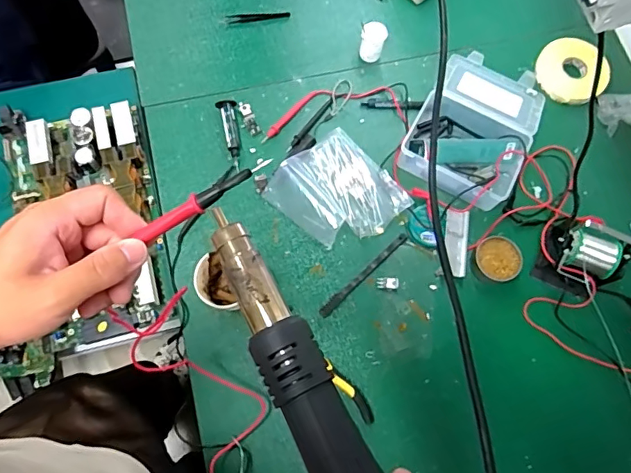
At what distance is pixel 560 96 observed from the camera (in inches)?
31.23

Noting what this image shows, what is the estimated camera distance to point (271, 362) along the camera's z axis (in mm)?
263

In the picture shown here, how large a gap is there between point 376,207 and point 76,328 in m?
0.44

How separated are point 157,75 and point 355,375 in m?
0.55

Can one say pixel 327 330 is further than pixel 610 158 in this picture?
No

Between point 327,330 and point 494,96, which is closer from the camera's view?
point 327,330

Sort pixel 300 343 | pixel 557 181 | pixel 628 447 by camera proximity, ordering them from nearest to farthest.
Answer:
pixel 300 343 < pixel 628 447 < pixel 557 181

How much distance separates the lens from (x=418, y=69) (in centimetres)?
79.7

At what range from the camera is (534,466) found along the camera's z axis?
637 millimetres

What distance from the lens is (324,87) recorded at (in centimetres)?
79.3

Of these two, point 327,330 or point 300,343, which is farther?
point 327,330

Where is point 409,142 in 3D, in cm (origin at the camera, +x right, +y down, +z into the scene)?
(13.6, -13.6, 71.5)

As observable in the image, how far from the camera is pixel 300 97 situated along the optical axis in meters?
0.79

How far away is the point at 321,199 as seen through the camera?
27.62 inches

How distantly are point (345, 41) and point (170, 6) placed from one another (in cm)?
30.2

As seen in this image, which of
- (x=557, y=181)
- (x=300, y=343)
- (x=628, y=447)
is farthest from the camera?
(x=557, y=181)

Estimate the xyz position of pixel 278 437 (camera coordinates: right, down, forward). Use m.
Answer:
(-0.047, 0.256, 0.634)

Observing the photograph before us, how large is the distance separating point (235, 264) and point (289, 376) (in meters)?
0.07

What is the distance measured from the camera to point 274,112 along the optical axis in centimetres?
77.7

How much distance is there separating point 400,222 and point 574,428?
353 millimetres

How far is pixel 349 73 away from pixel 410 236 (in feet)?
0.95

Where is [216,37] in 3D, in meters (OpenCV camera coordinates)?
(-0.163, -0.326, 0.814)

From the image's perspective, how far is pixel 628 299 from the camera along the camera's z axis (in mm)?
695
